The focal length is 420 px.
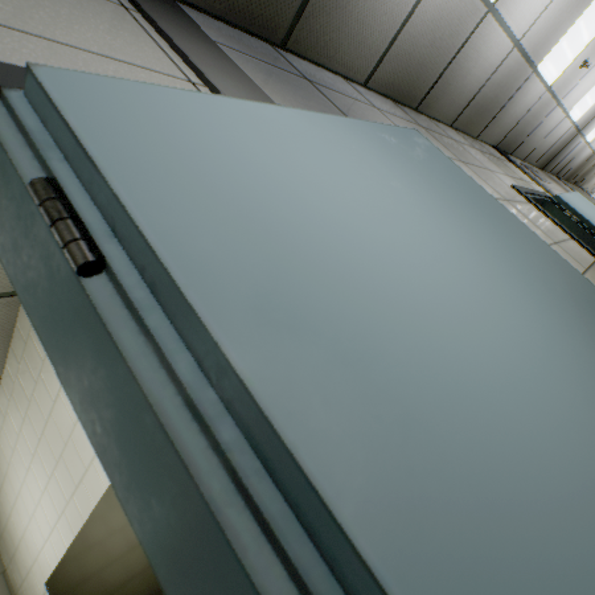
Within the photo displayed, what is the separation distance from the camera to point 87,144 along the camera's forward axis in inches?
25.5

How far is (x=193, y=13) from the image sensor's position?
2024 mm

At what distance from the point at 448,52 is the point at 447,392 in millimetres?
3981

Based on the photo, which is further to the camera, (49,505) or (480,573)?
(49,505)

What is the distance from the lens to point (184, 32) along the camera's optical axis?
5.28 ft

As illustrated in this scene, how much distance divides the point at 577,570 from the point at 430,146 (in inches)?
58.4

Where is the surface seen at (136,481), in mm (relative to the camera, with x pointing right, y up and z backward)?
(-216, -248, -576)

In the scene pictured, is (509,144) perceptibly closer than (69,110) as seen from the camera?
No

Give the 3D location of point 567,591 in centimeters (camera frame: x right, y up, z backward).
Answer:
(33, -35, -51)

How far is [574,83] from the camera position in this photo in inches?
252

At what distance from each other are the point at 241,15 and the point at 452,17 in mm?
2050

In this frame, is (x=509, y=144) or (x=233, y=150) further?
(x=509, y=144)

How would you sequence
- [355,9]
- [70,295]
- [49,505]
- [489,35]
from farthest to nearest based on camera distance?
[489,35] → [49,505] → [355,9] → [70,295]

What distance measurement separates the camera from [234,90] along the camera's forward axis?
1446 millimetres

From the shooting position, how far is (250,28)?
2341mm

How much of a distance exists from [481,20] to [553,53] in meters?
2.13

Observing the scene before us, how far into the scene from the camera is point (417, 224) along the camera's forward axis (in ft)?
3.48

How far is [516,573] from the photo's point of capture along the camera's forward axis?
496 mm

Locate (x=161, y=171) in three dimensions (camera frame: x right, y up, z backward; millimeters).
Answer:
(-223, 208, -694)

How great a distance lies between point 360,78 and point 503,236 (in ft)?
7.99

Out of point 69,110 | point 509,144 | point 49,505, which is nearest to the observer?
point 69,110

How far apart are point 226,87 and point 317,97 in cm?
95

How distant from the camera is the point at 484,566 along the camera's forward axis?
48 centimetres
